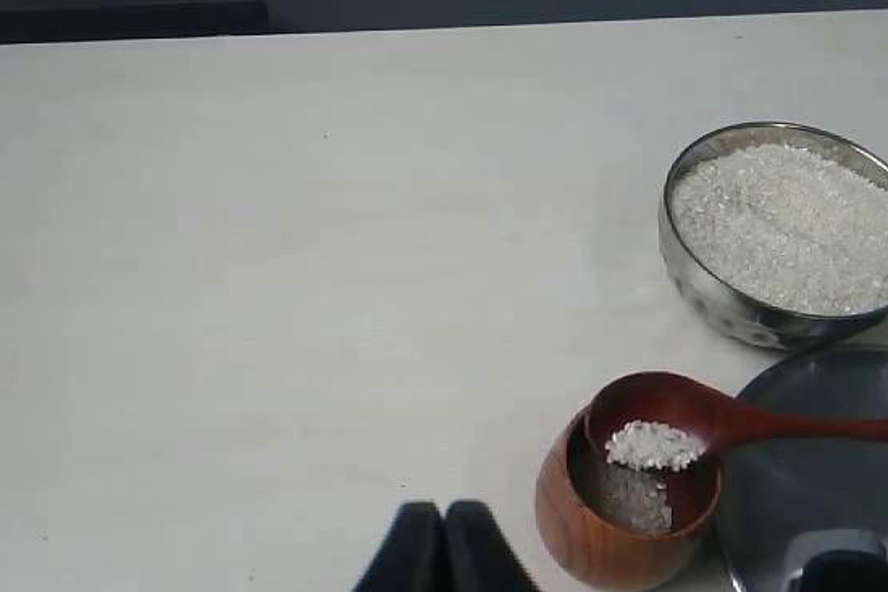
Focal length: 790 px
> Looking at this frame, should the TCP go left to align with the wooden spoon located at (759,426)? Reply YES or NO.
NO
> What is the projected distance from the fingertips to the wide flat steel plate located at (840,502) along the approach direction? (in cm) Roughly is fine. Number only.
25
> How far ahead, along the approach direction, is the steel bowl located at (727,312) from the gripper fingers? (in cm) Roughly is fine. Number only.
29
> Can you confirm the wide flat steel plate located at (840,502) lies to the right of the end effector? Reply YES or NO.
YES
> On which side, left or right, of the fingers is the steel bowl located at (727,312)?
right
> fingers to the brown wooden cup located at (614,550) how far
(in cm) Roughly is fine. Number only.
22
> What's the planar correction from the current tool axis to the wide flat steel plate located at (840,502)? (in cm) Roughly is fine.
right 20, down 14
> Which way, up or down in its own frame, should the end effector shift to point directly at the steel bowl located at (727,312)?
down
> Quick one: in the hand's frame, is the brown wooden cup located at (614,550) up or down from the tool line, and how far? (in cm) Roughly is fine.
down 12
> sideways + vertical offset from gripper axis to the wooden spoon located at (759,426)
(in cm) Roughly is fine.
right 13, down 7
